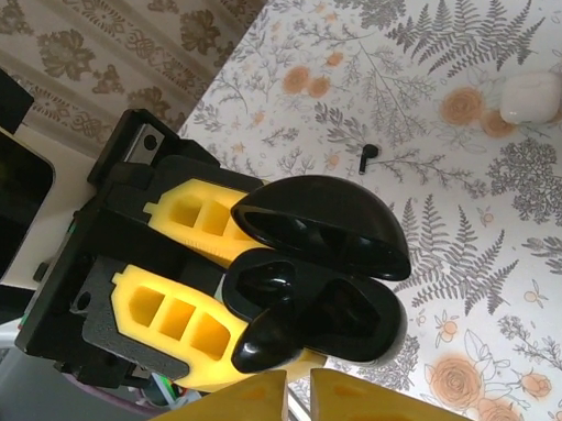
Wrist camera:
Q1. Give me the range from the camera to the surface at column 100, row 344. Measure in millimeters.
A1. It's roughly 130 mm from the lens.

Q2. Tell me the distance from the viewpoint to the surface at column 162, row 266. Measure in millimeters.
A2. Roughly 162 mm.

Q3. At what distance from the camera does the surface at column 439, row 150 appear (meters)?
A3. About 0.411 m.

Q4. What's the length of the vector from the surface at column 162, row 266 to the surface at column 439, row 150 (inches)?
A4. Around 12.9 in.

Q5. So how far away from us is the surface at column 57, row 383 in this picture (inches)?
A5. The camera is 24.1 in from the surface at column 57, row 383.

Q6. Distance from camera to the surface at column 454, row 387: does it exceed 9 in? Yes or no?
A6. Yes

